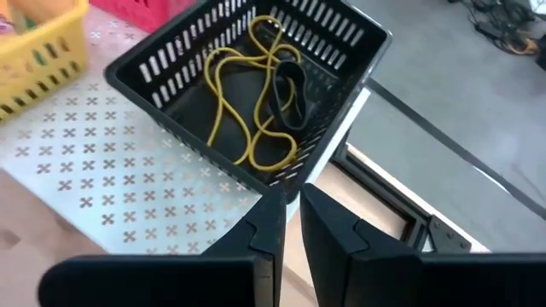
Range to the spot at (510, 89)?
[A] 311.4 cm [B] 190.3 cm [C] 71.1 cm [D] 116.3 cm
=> [B] 190.3 cm
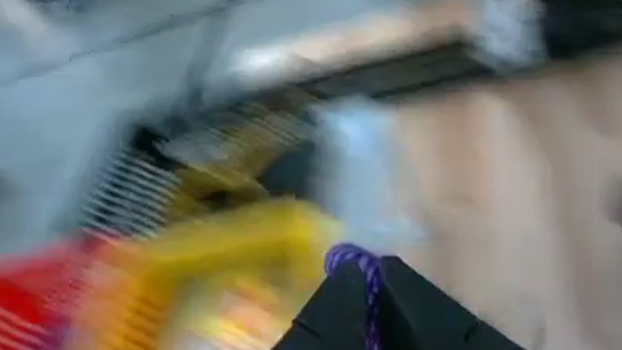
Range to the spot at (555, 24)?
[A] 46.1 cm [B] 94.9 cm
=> [A] 46.1 cm
